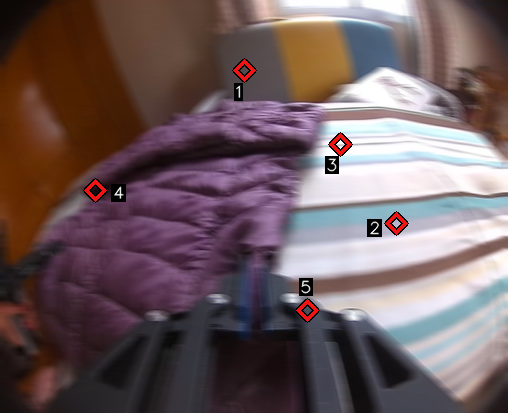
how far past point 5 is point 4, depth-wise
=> 258mm
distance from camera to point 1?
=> 895mm
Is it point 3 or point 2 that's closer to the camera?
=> point 2
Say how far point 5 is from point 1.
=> 1180mm
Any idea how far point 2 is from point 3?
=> 161mm
